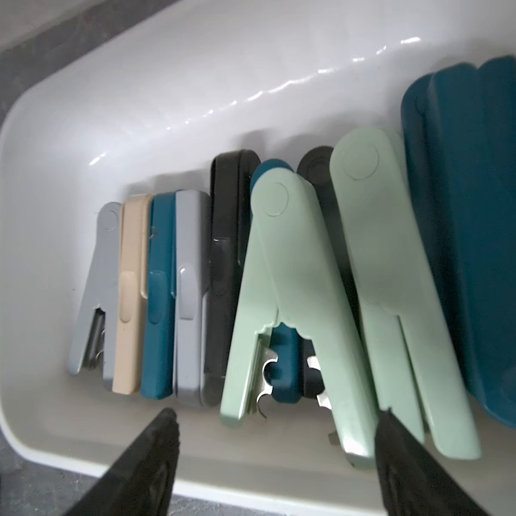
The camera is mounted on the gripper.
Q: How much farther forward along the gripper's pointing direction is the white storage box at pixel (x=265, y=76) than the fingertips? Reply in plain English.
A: That'd be 164 mm.
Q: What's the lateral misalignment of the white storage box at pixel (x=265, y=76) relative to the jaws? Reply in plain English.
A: About 12 mm left, I think.
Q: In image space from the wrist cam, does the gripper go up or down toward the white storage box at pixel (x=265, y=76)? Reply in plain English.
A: Needs to go up.
